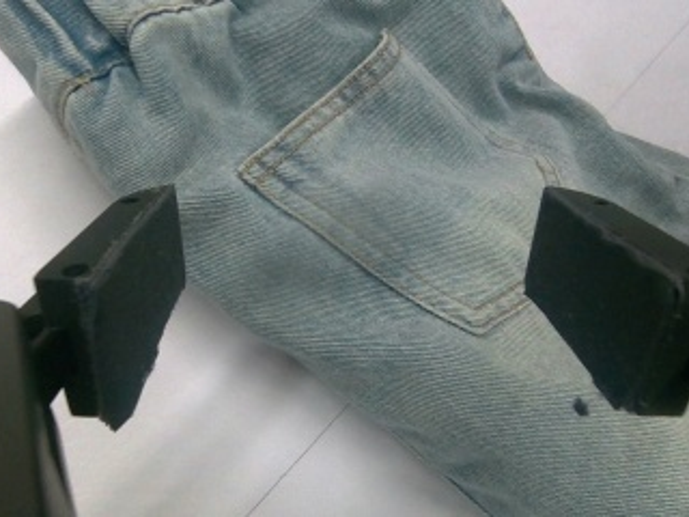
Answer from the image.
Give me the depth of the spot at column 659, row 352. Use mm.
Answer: It's 74 millimetres away.
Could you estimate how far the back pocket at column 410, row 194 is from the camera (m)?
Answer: I'd say 0.162 metres.
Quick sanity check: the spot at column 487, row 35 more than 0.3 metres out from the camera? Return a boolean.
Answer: false
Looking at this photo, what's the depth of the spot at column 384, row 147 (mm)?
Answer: 172 millimetres, roughly.
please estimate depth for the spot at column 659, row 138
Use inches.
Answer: Depth: 10.8 inches.
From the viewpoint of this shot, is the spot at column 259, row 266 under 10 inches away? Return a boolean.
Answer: true
